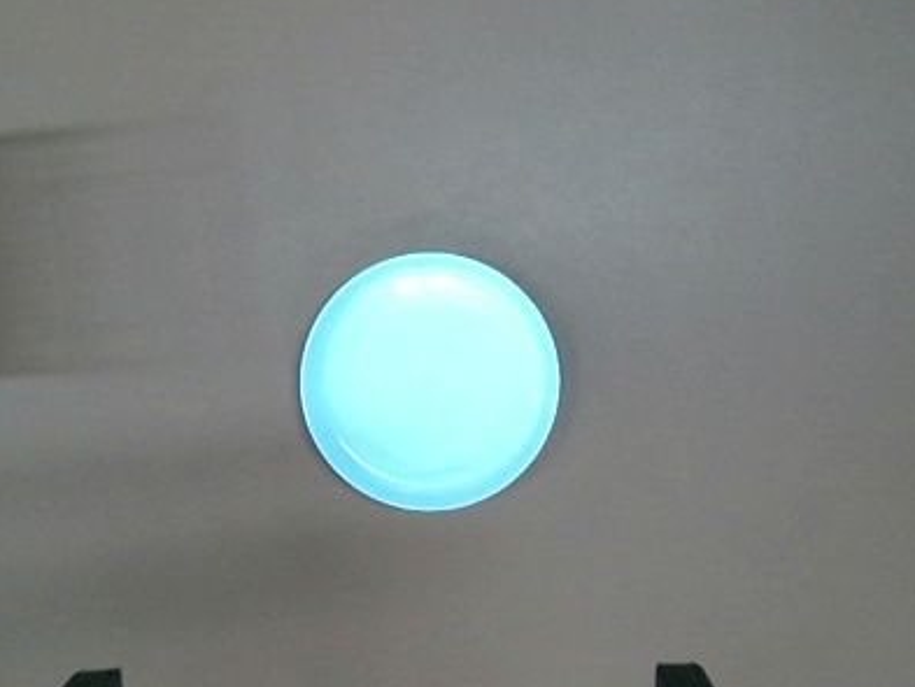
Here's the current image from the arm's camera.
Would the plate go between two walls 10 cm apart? no
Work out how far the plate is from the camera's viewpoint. 65.9 cm
